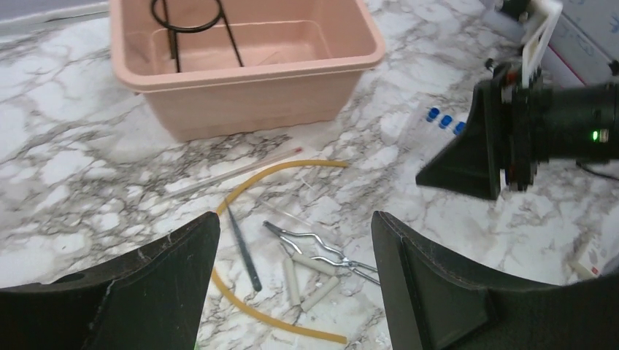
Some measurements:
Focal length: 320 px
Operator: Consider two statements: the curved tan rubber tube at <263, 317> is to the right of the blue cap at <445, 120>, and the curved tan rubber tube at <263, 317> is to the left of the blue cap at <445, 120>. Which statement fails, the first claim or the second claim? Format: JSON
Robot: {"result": "the first claim"}
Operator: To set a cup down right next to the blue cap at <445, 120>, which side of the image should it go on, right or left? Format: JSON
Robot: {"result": "right"}
